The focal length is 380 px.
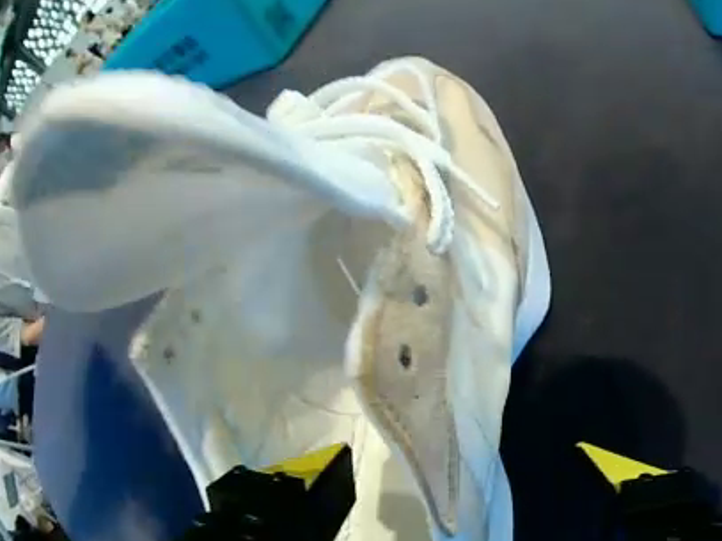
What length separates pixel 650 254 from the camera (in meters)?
0.14

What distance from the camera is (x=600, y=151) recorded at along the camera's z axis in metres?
0.17

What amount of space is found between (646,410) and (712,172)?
5.44 inches

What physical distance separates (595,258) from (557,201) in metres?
0.04

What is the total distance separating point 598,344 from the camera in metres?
0.14

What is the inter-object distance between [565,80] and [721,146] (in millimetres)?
109

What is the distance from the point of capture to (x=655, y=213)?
14.1cm

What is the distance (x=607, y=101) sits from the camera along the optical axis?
0.17 metres

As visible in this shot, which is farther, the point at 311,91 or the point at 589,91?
the point at 311,91

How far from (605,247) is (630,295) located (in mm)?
27

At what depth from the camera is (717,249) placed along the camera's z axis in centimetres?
11.9

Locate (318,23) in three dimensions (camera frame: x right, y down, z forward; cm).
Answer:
(-7.0, -28.6, 37.0)

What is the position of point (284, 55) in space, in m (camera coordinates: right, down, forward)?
(-0.099, -0.234, 0.361)

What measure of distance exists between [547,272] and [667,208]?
0.08 m

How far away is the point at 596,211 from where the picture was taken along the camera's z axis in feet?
0.51

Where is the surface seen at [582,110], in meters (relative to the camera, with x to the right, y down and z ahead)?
(0.124, -0.101, 0.180)

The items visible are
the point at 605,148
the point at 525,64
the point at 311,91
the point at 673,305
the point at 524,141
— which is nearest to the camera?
the point at 673,305

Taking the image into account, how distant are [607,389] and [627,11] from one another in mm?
304

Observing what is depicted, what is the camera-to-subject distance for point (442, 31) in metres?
0.27

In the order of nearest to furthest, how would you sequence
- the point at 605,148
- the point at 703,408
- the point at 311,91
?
the point at 703,408, the point at 605,148, the point at 311,91

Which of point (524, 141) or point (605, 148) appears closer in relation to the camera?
point (605, 148)

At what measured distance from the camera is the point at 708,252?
121 mm
